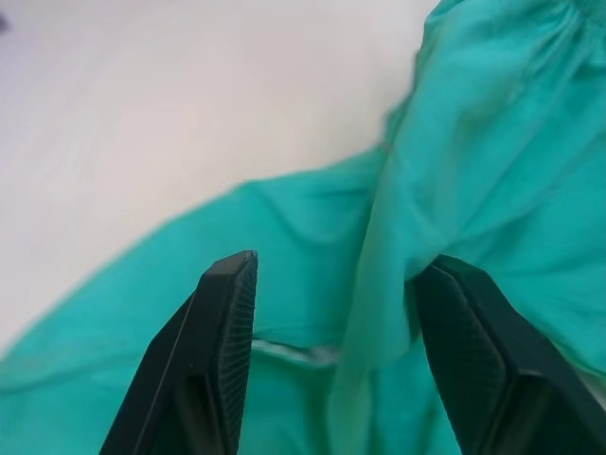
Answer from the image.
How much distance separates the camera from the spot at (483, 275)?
about 7.4 cm
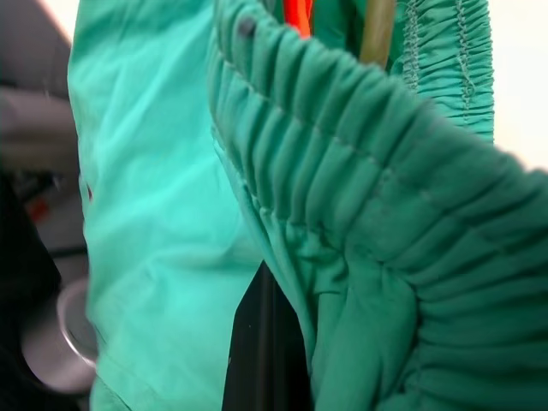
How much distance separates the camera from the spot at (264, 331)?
about 6.1 cm
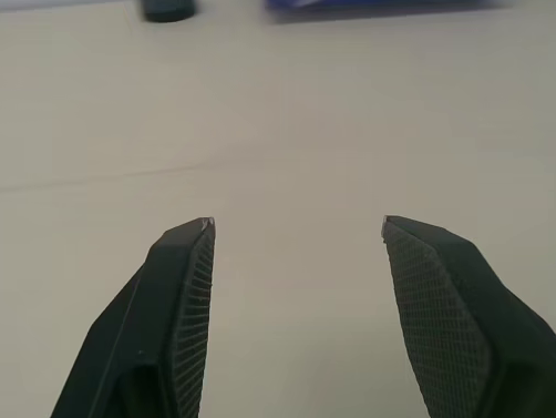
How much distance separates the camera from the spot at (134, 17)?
about 46.9 cm
